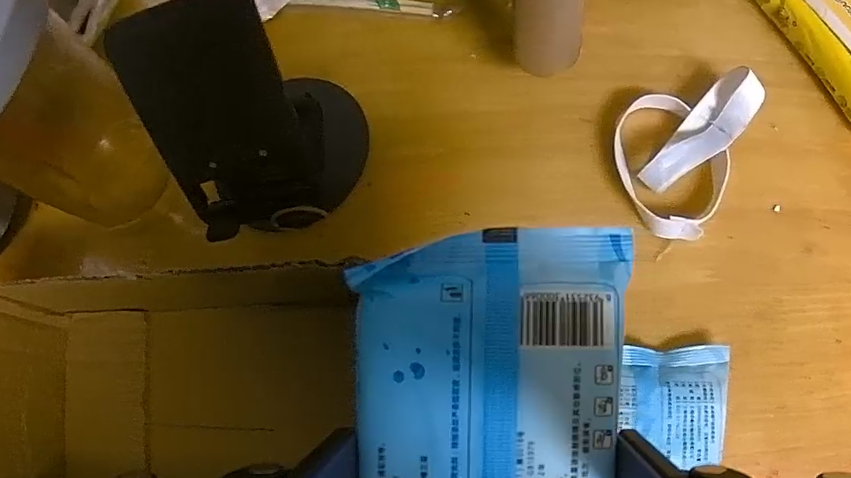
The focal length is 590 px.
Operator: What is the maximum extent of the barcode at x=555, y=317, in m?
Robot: 0.019 m
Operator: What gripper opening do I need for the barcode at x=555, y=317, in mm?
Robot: 11 mm
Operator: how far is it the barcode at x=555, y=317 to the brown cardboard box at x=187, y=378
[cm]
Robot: 22.5 cm
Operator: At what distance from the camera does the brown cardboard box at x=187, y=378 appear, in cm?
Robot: 26.6 cm
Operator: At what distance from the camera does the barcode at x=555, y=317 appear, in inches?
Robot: 4.7 in
